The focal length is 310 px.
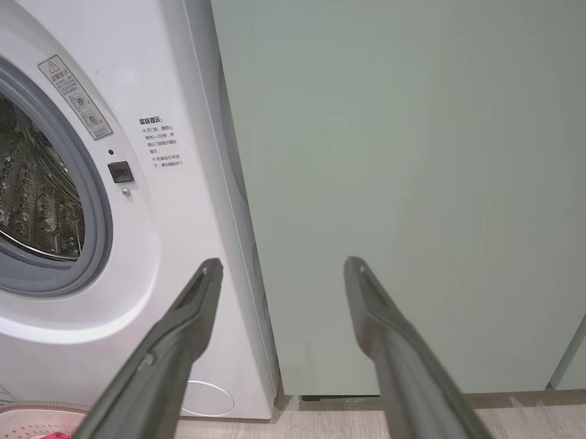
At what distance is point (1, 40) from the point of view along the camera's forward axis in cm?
27.9

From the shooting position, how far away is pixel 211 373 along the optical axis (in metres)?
0.46

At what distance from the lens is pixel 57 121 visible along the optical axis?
0.31 meters

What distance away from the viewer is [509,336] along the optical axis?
41.2 cm

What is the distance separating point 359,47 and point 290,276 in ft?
0.83

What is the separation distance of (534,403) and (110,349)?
2.472ft

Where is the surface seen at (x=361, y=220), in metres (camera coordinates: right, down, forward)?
(0.076, 0.001, 0.341)

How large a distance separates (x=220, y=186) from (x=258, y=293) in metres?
0.16

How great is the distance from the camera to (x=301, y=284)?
0.39 metres

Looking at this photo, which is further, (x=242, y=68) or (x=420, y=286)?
(x=420, y=286)

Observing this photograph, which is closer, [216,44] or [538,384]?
[216,44]

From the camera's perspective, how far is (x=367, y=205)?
33.3cm

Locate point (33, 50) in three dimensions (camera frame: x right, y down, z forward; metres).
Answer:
(-0.248, -0.163, 0.282)

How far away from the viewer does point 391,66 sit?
0.899ft

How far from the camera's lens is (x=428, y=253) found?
35.7 centimetres

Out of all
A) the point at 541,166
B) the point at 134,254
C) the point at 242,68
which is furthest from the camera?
the point at 134,254

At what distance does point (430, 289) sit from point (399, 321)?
0.34 meters

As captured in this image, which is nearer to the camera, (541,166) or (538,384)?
(541,166)

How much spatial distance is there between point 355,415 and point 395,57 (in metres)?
0.58

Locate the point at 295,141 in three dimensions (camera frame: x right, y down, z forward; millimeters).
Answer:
(3, -77, 305)

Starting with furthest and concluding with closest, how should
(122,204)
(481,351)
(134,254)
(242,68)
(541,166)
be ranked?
(481,351) → (134,254) → (122,204) → (541,166) → (242,68)

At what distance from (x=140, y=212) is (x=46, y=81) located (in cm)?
15.6

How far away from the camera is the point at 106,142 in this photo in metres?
0.32
